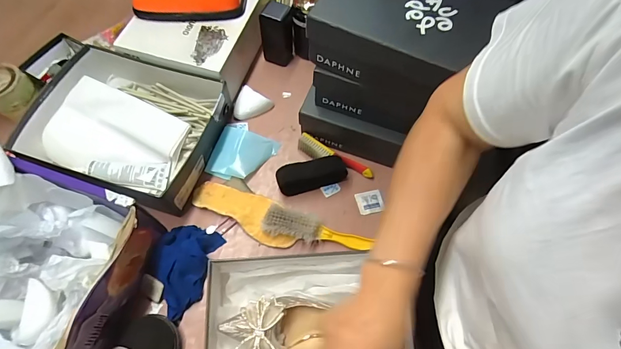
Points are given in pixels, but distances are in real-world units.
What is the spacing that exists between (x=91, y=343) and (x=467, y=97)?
577 millimetres

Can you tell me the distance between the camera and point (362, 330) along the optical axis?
0.980 ft

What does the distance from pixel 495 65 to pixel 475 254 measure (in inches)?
6.37

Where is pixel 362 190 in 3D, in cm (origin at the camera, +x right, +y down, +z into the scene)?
(10.1, 3.2, 66.9)

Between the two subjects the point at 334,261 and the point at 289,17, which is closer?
the point at 334,261

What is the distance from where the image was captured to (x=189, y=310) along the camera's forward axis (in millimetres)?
570

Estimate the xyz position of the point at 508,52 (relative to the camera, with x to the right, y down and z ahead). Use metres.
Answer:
(0.155, -0.095, 0.270)

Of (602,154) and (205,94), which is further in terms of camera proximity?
(205,94)

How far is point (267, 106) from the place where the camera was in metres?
0.722

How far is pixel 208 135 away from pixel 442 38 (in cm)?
42.1

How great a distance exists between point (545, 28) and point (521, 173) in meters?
0.099

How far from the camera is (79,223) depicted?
52.7 cm

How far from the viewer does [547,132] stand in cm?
26.2

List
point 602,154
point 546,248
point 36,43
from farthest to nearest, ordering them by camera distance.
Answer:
point 36,43, point 546,248, point 602,154

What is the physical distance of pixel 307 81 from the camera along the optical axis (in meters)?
0.751

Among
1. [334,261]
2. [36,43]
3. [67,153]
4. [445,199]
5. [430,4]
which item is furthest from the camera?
[36,43]

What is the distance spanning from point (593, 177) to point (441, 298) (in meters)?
0.253

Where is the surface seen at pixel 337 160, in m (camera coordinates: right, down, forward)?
(0.050, -0.025, 0.638)

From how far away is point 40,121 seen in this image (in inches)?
24.95

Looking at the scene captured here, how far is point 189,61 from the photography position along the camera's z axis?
0.645 m

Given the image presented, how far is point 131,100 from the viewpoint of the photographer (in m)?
0.667

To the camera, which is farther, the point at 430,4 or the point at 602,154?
the point at 430,4

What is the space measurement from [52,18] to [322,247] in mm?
900
